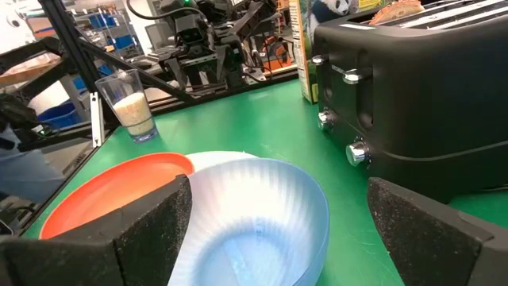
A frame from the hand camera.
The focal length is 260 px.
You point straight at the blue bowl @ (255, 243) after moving 9mm to the left and 126mm down.
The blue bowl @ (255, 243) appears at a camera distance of 255mm.
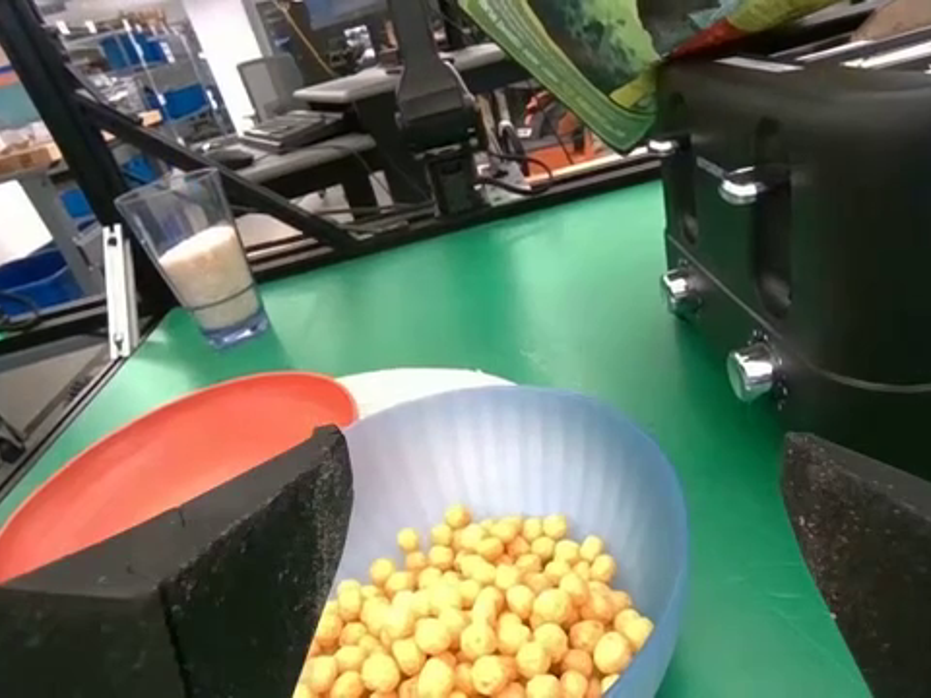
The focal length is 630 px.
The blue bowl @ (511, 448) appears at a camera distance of 279mm.
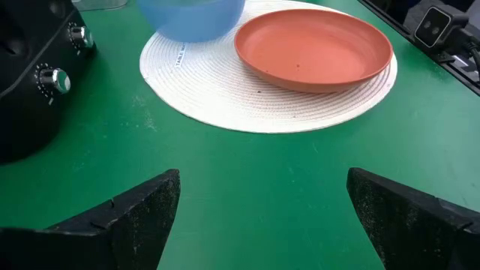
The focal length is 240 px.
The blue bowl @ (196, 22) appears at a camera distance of 342mm.
